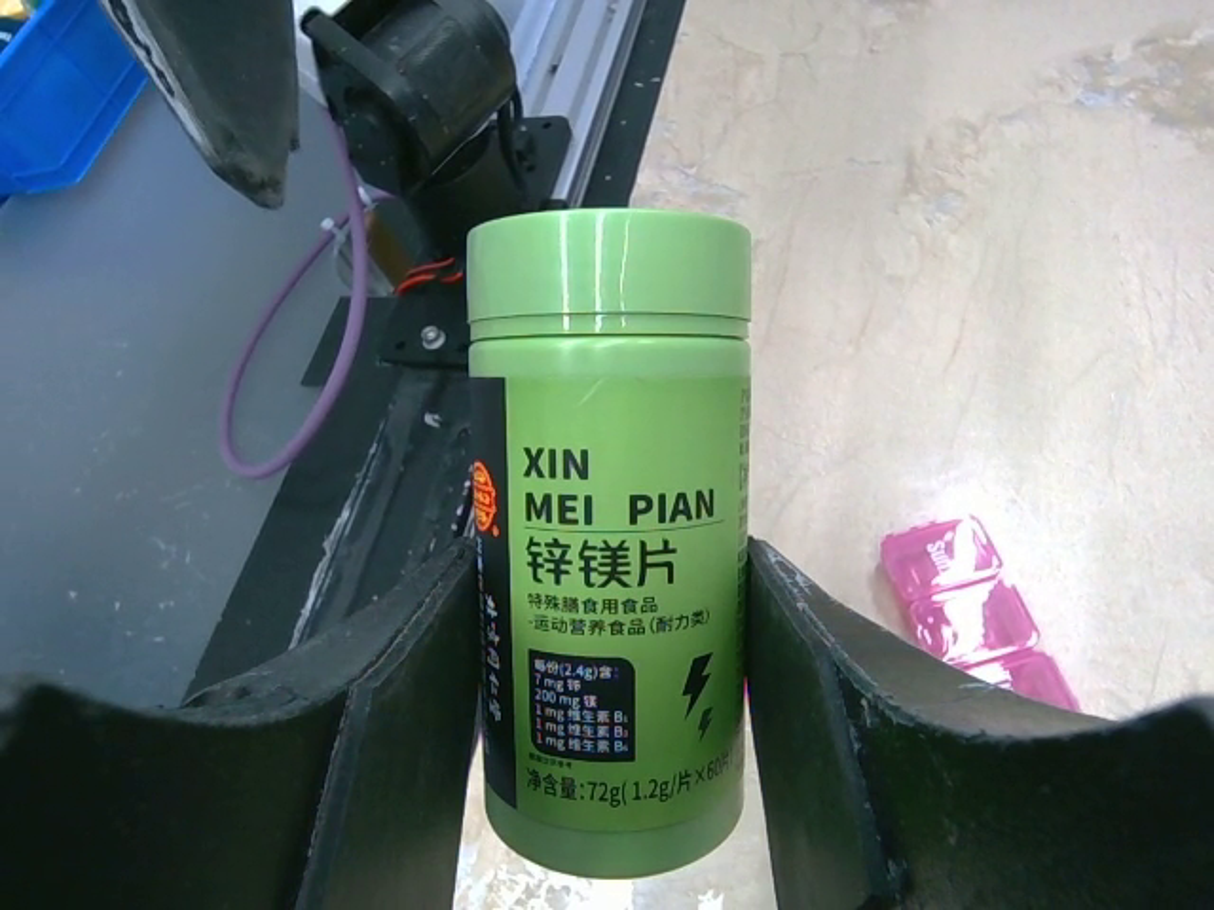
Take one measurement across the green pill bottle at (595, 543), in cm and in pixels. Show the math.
Physical span ≈ 4.4 cm
Edges: (477, 543), (744, 543)
Apparent span = 744 - 477 = 267 px
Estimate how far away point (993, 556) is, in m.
0.280
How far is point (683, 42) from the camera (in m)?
0.514
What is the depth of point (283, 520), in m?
0.388
